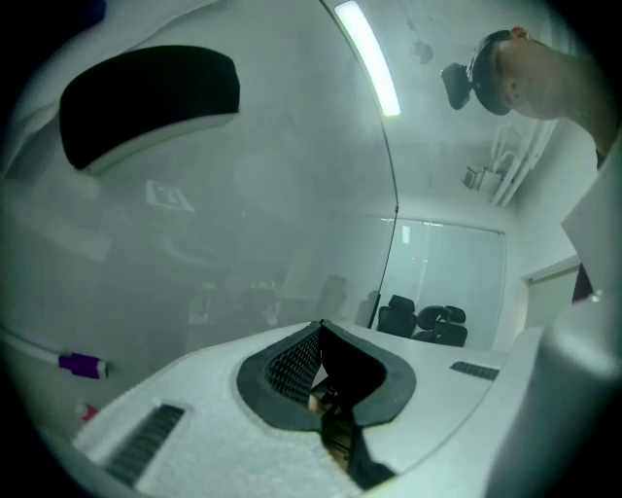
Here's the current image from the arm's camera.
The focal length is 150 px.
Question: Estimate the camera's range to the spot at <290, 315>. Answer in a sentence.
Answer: From the lens, the spot at <290, 315> is about 20.0 cm away.

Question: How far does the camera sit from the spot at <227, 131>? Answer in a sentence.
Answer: The distance between the lens and the spot at <227, 131> is 9.3 cm.

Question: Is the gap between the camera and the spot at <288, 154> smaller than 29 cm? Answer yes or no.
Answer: yes

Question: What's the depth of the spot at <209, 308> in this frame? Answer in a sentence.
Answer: From the lens, the spot at <209, 308> is about 10.9 cm away.

